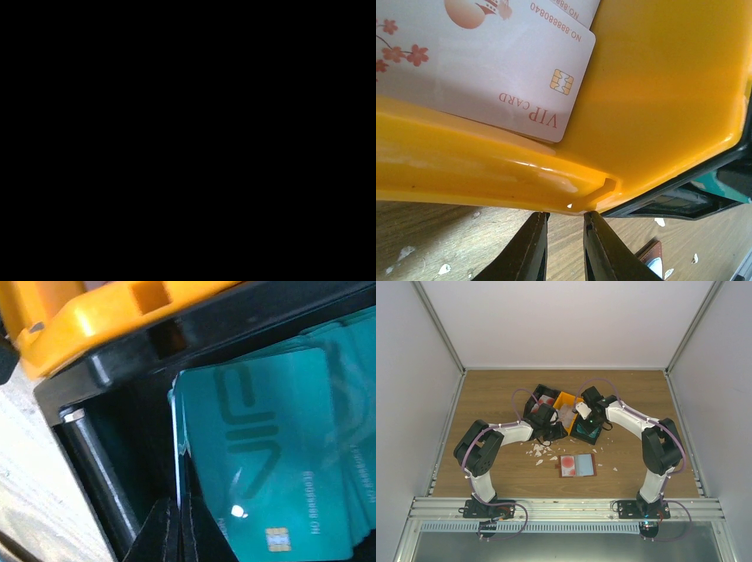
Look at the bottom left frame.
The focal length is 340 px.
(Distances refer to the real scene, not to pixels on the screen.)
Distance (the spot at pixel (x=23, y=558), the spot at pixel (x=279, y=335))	0.16 metres
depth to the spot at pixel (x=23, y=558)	0.17 metres
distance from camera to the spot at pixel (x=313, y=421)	0.13 metres
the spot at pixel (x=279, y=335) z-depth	0.13 metres
